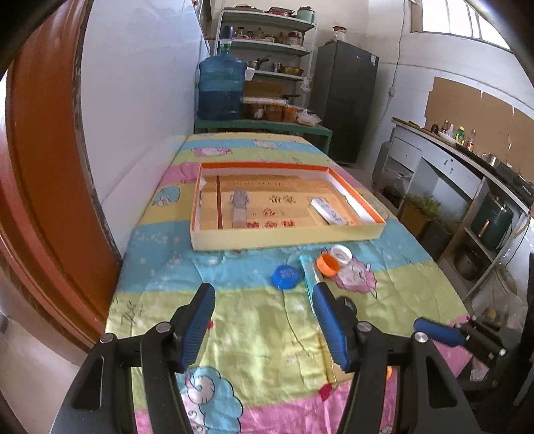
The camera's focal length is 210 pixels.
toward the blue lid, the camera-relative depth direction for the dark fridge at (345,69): closer
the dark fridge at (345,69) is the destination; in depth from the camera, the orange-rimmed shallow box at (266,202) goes farther
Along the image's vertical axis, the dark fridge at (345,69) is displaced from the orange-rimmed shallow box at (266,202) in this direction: up.
